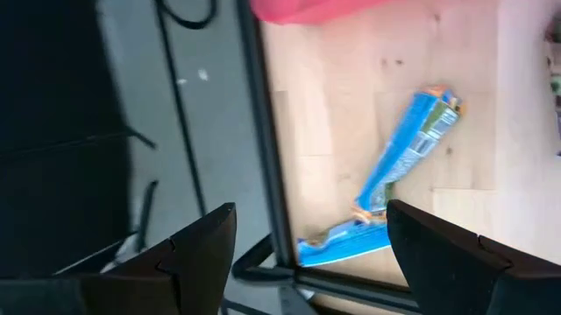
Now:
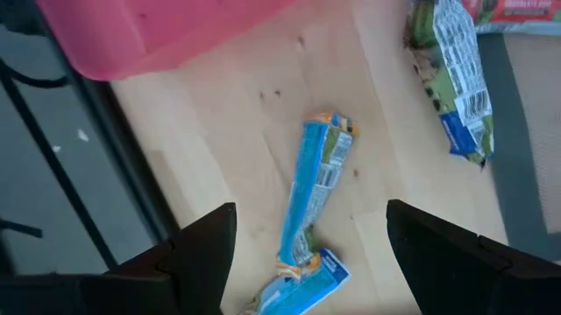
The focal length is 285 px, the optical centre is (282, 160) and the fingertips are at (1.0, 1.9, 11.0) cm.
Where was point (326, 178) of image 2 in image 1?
[420, 146]
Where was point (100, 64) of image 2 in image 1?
[269, 9]
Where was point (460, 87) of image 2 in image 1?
out of view
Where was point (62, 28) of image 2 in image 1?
out of view
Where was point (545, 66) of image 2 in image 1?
out of view
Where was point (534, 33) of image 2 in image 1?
out of view
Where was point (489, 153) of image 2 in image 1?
out of view
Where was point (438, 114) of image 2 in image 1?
[557, 110]
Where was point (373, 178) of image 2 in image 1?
[465, 159]
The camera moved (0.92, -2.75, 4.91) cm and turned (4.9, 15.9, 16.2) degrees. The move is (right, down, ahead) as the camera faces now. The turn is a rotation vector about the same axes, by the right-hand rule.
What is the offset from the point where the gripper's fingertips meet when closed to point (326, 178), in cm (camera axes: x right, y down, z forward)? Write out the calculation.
In image 1: (420, 146)
Lens distortion: small
With the camera's turn undone = (420, 146) rotated by (-4.9, -15.9, -16.2) degrees = (327, 146)
Shift in y = 146 - 178 = -32 px
Pixels from centre = 146 - 160 = -14 px
Depth = (focal length * move down - pixels from centre * move ahead) / shift = (285 * (-2.75) - (-14) * 4.91) / (-32) = (-783.75 - (-68.74)) / (-32) = -715.01 / (-32) = 22.3 cm
Right of the camera = (x - centre x) * depth / focal length = (326 - 282) * 22.3 / 285 = 3.4 cm
Down from the camera = (y - centre y) * depth / focal length = (178 - 160) * 22.3 / 285 = 1.4 cm
Offset = (right, down, depth) - fingertips = (3.4, 1.4, 22.3) - (1.0, 1.9, 11.0) = (2.4, -0.5, 11.3) cm
Is that point where the fingertips would close? no
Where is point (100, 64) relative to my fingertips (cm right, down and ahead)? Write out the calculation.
In image 1: (269, 9)
Lens distortion: small
With the camera's turn undone = (269, 9) rotated by (-4.9, -15.9, -16.2) degrees = (149, 50)
Shift in x = 149 - 100 = 49 px
Pixels from centre = 149 - 282 = -133 px
Depth = (focal length * move right - pixels from centre * move ahead) / shift = (285 * 0.92 - (-133) * 4.91) / 49 = (262.2 - (-653.03)) / 49 = 915.23 / 49 = 18.7 cm
Right of the camera: about -12.1 cm
Down from the camera: about -6.4 cm
Offset = (right, down, depth) - fingertips = (-12.1, -6.4, 18.7) - (1.0, 1.9, 11.0) = (-13.1, -8.3, 7.7) cm
Is that point where the fingertips would close? no
